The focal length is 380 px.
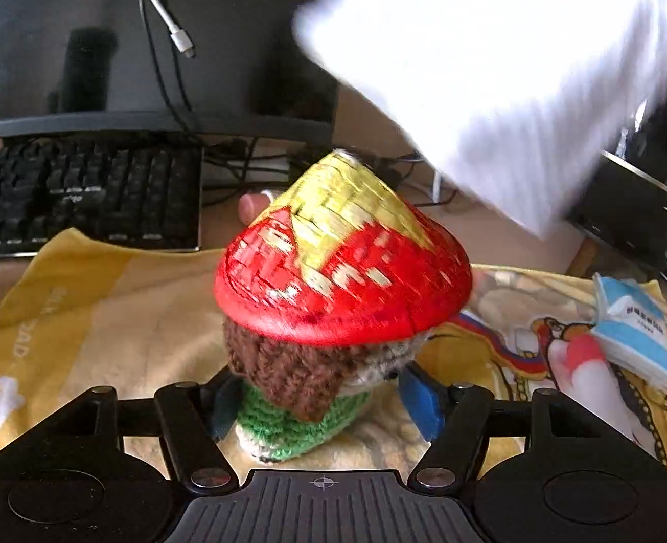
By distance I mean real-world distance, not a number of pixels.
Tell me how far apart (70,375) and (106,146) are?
220mm

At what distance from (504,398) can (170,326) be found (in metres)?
0.207

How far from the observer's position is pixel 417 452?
17.2 cm

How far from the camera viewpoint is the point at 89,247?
0.230 metres

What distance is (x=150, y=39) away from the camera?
22.8 centimetres

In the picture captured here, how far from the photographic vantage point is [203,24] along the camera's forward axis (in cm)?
23.1

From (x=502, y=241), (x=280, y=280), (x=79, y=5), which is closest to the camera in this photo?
(x=280, y=280)

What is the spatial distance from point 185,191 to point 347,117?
0.232 m

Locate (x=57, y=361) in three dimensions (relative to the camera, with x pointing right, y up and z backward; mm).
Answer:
(-155, -51, -170)

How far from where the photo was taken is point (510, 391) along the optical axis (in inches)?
8.50

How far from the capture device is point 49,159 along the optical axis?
0.265 metres

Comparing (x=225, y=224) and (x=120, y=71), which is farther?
(x=225, y=224)

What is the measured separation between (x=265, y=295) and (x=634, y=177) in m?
0.373

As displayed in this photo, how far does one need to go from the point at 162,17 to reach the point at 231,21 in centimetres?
5.5

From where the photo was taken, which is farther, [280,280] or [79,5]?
[79,5]

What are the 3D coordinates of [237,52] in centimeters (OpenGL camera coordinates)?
(-7.0, 16.4, -24.7)

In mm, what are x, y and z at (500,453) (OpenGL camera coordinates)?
(90, -97, -174)

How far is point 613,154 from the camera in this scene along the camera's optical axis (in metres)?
0.300

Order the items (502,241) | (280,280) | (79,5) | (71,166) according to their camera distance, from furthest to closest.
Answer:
(502,241) > (71,166) > (79,5) > (280,280)

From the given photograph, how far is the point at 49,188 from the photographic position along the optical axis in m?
0.250

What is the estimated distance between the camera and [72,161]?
270 mm

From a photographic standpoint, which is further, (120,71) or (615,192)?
(615,192)

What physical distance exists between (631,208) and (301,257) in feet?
1.211
